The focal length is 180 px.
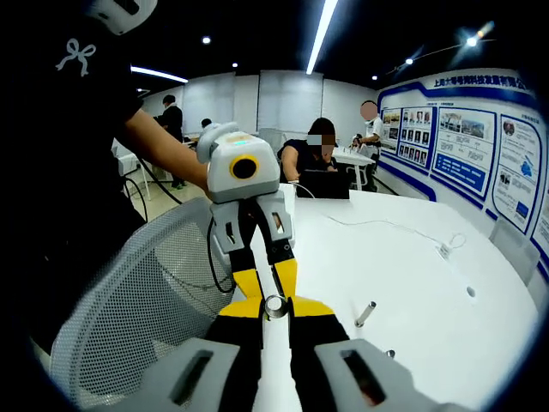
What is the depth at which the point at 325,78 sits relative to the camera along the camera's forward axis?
3648 millimetres

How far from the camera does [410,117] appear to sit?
93.40 inches

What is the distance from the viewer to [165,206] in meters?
2.290

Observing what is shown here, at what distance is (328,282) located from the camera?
1.069 feet

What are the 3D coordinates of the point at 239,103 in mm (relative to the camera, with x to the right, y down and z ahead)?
(-1015, -2919, 4127)

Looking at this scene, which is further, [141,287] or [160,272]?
[160,272]

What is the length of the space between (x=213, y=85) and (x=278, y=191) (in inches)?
214.24

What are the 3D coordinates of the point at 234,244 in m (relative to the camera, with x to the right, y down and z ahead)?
(-0.042, 0.031, 0.170)

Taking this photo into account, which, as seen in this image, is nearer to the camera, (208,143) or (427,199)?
(208,143)

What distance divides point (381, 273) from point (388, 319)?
0.416ft

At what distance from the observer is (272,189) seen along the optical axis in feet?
0.650

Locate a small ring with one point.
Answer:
[274,305]

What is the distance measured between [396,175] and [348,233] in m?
3.654

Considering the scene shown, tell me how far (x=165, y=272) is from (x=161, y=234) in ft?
0.189

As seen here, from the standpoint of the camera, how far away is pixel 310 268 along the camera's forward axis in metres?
0.364

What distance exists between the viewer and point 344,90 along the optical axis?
3.728 meters

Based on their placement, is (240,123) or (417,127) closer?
(417,127)

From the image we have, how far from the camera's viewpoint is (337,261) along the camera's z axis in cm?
38.4
